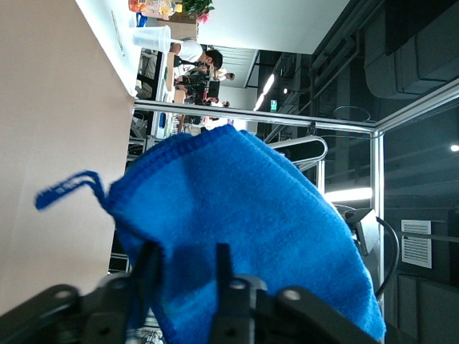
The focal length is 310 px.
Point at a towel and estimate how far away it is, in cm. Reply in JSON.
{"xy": [251, 208], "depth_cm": 16.7}
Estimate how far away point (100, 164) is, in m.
1.078
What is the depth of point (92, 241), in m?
1.073
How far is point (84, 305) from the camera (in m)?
0.112
